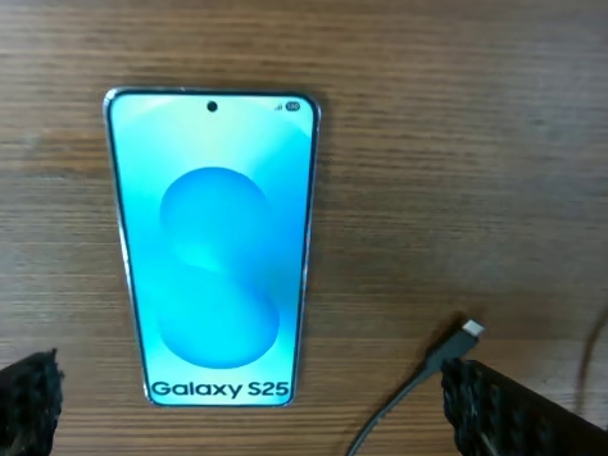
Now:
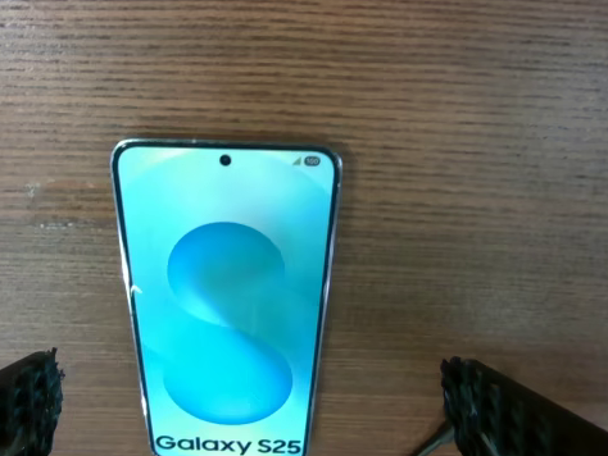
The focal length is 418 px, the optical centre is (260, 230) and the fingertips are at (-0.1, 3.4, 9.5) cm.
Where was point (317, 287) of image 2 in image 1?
[300, 232]
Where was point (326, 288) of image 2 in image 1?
[308, 233]
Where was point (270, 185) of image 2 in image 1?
[254, 130]
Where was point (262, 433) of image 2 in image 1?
[252, 376]
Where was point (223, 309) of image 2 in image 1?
[215, 255]
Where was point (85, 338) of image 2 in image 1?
[81, 288]
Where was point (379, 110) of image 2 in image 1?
[353, 60]
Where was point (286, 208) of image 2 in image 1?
[270, 152]
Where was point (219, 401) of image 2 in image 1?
[212, 347]
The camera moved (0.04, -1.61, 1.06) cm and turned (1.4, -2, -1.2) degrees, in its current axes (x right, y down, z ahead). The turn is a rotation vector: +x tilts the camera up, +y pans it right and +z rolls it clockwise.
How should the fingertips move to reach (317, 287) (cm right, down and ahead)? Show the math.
Same point in image 1: (300, 232)
Lens distortion: small
With the camera's turn undone = (300, 232) rotated by (-1.4, 2, 1.2) degrees = (315, 243)
Parallax in y = 243 - 287 = -44 px
Pixels from centre = 243 - 230 = 13 px
Depth = (focal length * move down - pixels from centre * move ahead) / parallax = (418 * (-1.61) - 13 * 1.06) / (-44) = (-672.98 - 13.78) / (-44) = -686.76 / (-44) = 15.6 cm
Right of the camera = (x - centre x) * depth / focal length = (317 - 260) * 15.6 / 418 = 2.1 cm
Down from the camera = (y - centre y) * depth / focal length = (287 - 230) * 15.6 / 418 = 2.1 cm
Offset = (right, down, depth) - fingertips = (2.1, 2.1, 15.6) - (-0.1, 3.4, 9.5) = (2.2, -1.3, 6.1) cm
Between the fingers? no
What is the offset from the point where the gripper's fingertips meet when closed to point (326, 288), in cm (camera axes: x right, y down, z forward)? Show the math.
Same point in image 1: (308, 233)
Lens distortion: small
With the camera's turn undone = (308, 233) rotated by (-1.4, 2, 1.2) degrees = (323, 244)
Parallax in y = 244 - 288 = -44 px
Pixels from centre = 244 - 230 = 14 px
Depth = (focal length * move down - pixels from centre * move ahead) / parallax = (418 * (-1.61) - 14 * 1.06) / (-44) = (-672.98 - 14.84) / (-44) = -687.82 / (-44) = 15.6 cm
Right of the camera = (x - centre x) * depth / focal length = (326 - 260) * 15.6 / 418 = 2.5 cm
Down from the camera = (y - centre y) * depth / focal length = (288 - 230) * 15.6 / 418 = 2.2 cm
Offset = (right, down, depth) - fingertips = (2.5, 2.2, 15.6) - (-0.1, 3.4, 9.5) = (2.6, -1.2, 6.1) cm
Between the fingers? no
